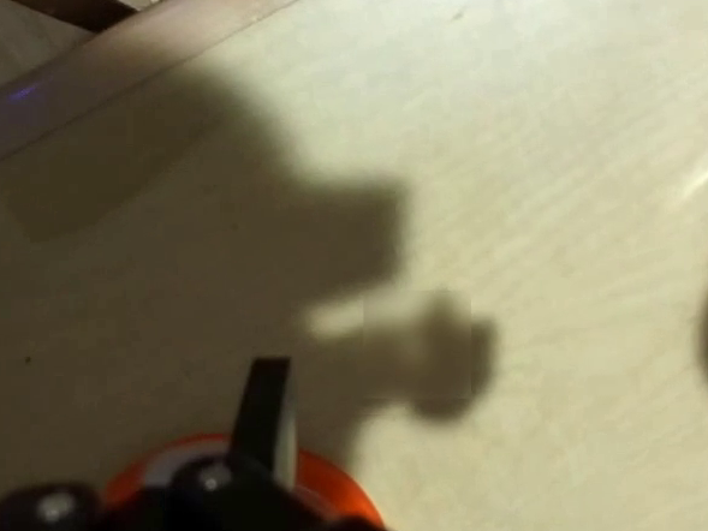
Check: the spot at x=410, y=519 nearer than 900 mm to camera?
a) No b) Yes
b)
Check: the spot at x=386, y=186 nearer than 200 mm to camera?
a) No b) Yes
a)
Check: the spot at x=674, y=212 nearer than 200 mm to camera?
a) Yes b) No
b)
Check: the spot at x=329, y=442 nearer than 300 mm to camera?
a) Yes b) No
b)
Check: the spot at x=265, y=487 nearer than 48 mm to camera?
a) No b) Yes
a)
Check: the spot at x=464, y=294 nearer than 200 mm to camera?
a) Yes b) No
b)
